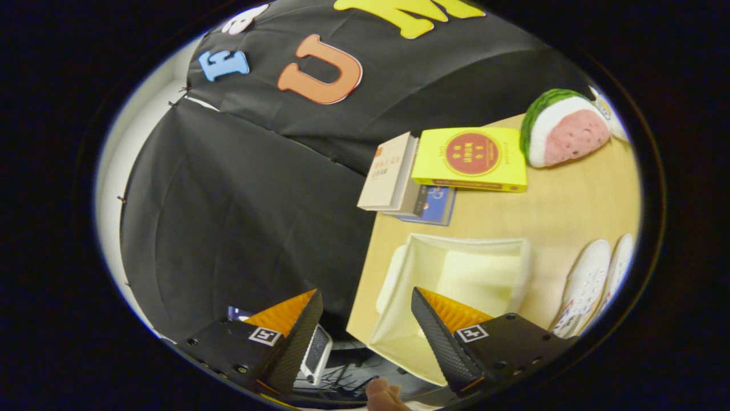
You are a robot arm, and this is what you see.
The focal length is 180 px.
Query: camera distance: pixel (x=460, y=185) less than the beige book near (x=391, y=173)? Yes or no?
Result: yes
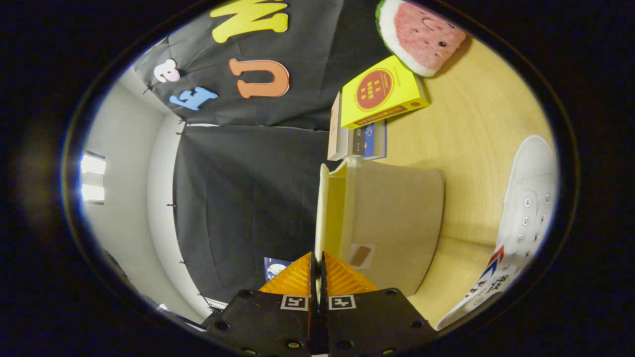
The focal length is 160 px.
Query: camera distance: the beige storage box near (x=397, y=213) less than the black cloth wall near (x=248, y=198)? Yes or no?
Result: yes
